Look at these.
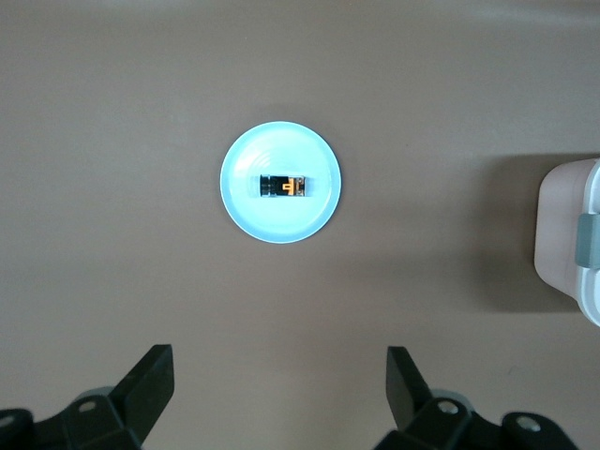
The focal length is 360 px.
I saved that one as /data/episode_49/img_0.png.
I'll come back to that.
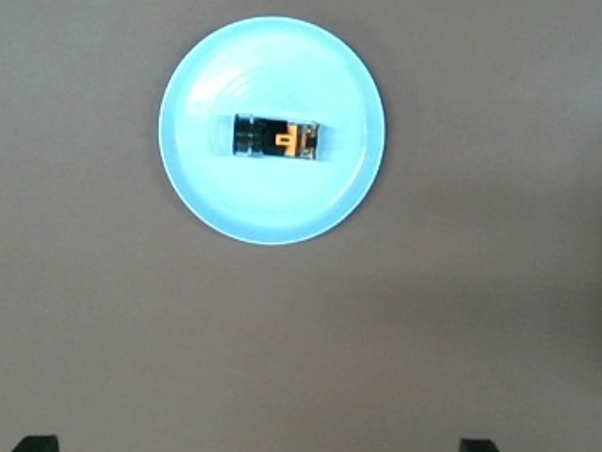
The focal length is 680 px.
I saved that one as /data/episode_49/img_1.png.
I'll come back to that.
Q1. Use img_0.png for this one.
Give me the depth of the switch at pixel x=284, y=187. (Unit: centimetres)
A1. Maybe 53.9 centimeters.

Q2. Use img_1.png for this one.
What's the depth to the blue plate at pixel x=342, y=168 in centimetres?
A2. I'd say 57.0 centimeters.

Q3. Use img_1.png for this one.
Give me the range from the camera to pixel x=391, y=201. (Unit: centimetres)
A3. The camera is 57.9 centimeters from pixel x=391, y=201.

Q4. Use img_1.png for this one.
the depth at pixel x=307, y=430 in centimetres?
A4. 60.9 centimeters from the camera.

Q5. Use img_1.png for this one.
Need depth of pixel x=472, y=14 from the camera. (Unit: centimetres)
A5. Approximately 55.6 centimeters.

